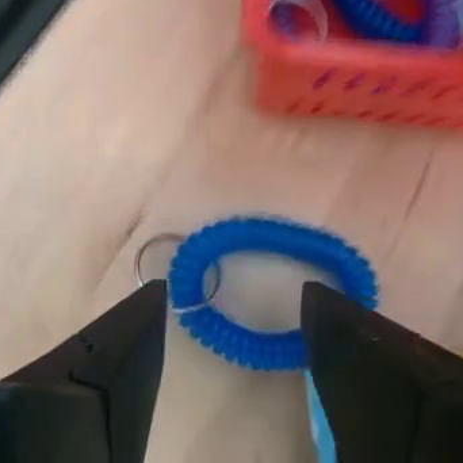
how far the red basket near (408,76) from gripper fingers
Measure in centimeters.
6.2
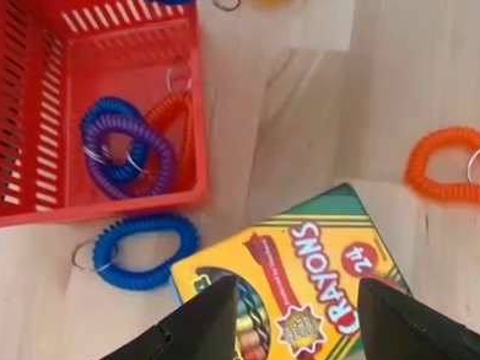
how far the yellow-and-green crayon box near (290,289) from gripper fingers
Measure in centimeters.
7.4
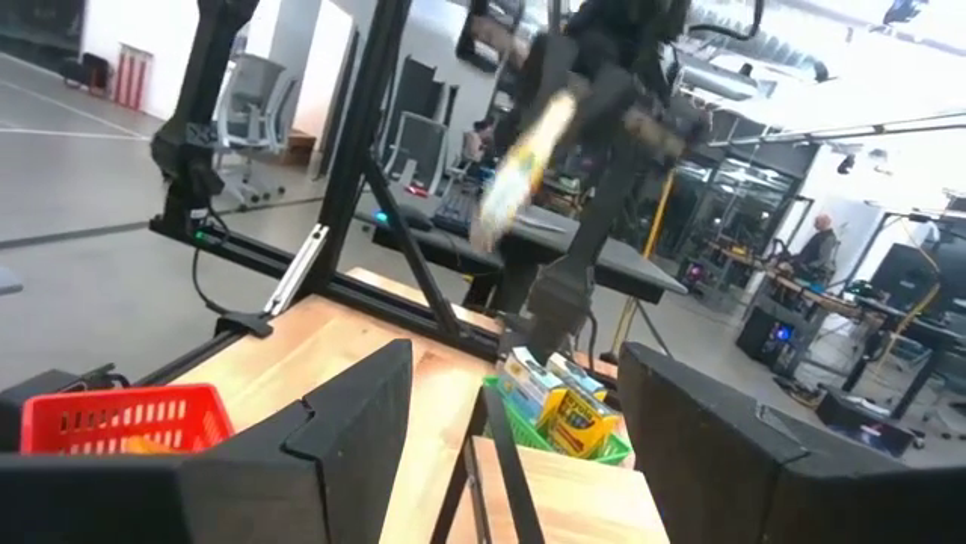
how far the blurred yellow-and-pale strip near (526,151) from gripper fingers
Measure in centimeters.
19.1
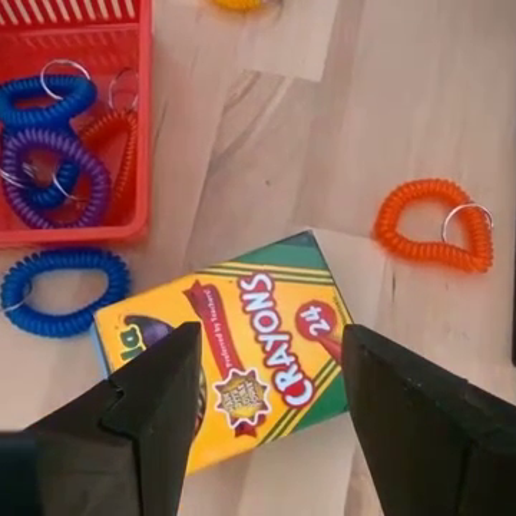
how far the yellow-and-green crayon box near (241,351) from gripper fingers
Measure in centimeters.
7.6
